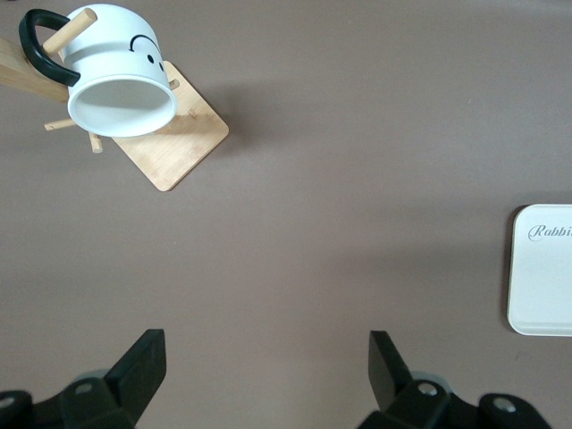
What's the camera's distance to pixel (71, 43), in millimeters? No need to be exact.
289 mm
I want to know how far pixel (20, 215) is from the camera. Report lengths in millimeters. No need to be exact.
618 mm
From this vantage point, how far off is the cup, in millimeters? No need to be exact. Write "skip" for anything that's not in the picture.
292 mm
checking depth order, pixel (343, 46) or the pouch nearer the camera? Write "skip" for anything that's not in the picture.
skip
